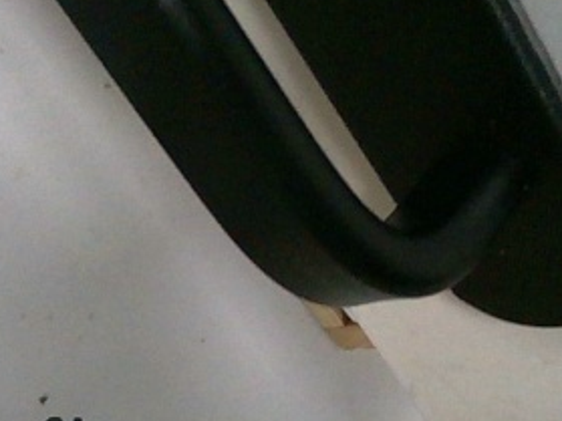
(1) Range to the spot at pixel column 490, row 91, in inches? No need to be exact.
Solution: around 4 in
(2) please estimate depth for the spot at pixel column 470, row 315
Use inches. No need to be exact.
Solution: around 5 in
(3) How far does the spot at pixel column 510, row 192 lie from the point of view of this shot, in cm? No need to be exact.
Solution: around 9 cm
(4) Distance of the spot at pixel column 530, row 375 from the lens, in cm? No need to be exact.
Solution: around 12 cm
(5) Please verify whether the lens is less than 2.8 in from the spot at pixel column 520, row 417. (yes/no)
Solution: no
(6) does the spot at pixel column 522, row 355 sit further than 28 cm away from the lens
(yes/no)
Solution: no
